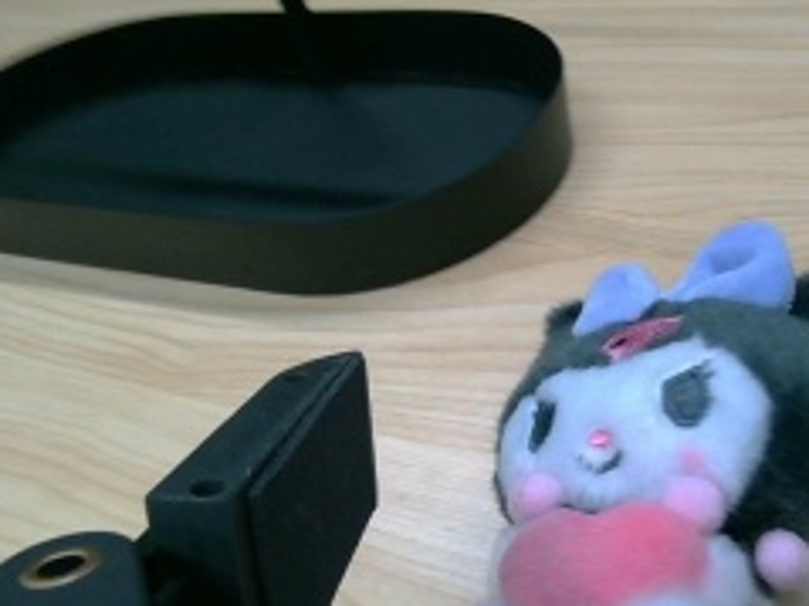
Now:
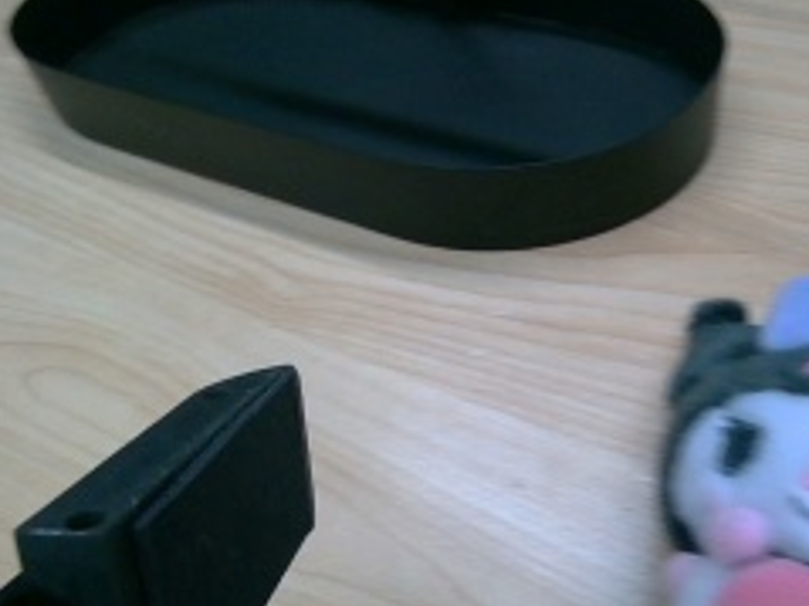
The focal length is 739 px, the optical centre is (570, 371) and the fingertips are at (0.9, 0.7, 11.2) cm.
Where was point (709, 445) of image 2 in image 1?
[521, 428]
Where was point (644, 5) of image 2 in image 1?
[492, 42]
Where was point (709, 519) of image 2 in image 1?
[512, 490]
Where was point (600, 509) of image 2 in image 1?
[477, 507]
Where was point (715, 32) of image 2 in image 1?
[555, 55]
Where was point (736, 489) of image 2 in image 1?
[537, 460]
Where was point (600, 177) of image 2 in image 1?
[455, 206]
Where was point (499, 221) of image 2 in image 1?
[371, 262]
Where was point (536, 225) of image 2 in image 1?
[406, 259]
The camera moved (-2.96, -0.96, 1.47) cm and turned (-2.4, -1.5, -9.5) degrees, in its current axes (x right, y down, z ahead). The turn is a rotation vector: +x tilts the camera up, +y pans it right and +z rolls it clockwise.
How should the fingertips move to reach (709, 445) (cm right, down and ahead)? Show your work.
In image 1: (521, 428)
Lens distortion: small
Corrected for the turn = (521, 428) rotated by (2.4, 1.5, 9.5) degrees = (534, 390)
Disparity in x = 534 - 709 = -175 px
Pixels from centre = 534 - 570 = -36 px
Depth = (focal length * move right - pixels from centre * move ahead) / disparity = (739 * (-2.96) - (-36) * 1.47) / (-175) = (-2187.44 - (-52.92)) / (-175) = -2134.52 / (-175) = 12.2 cm
Right of the camera = (x - centre x) * depth / focal length = (709 - 570) * 12.2 / 739 = 2.3 cm
Down from the camera = (y - centre y) * depth / focal length = (445 - 371) * 12.2 / 739 = 1.2 cm
Offset = (right, down, depth) - fingertips = (2.3, 1.2, 12.2) - (0.9, 0.7, 11.2) = (1.4, 0.5, 1.0) cm
Between the fingers? maybe
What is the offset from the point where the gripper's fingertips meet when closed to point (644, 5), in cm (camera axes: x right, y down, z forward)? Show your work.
In image 1: (492, 42)
Lens distortion: small
Corrected for the turn = (492, 42) rotated by (2.4, 1.5, 9.5) degrees = (569, -2)
Disparity in x = 569 - 644 = -75 px
Pixels from centre = 569 - 570 = -1 px
Depth = (focal length * move right - pixels from centre * move ahead) / disparity = (739 * (-2.96) - (-1) * 1.47) / (-75) = (-2187.44 - (-1.47)) / (-75) = -2185.97 / (-75) = 29.1 cm
Right of the camera ~ 3.0 cm
Down from the camera ~ -14.6 cm
Offset = (right, down, depth) - fingertips = (3.0, -14.6, 29.1) - (0.9, 0.7, 11.2) = (2.1, -15.3, 17.9) cm
Between the fingers? no
